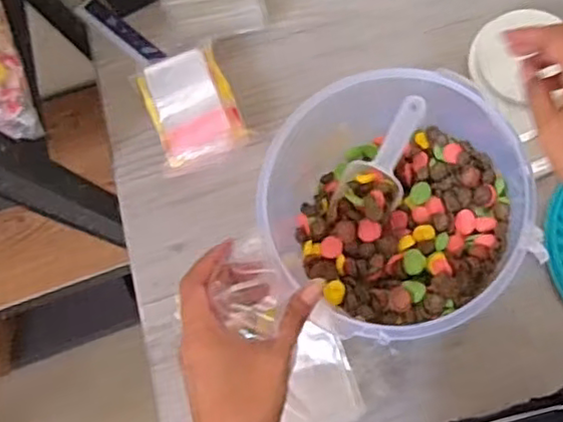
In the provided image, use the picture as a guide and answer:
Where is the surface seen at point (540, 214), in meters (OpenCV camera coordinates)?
(0.265, 0.005, 0.614)

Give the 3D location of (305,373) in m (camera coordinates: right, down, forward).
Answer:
(0.029, 0.146, 0.619)

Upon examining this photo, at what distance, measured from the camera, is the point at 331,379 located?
0.617 m

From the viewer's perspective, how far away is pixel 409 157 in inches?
23.45

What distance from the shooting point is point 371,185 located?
577mm

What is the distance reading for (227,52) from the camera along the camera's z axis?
2.380 feet

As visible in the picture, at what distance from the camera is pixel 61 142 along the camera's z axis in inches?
44.64

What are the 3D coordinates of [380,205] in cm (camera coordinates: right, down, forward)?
(9.0, -0.5, 55.8)

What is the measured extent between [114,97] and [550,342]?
54.2cm

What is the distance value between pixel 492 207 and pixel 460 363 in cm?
17.5

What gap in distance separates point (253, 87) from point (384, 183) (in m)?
0.223

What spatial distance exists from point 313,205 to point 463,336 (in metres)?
0.195

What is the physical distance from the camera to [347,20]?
2.422 ft

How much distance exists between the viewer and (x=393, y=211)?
1.869 feet

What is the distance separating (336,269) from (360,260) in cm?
2.2

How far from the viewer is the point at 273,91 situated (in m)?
0.721

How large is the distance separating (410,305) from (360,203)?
10.4 cm

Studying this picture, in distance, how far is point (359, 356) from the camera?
612 mm
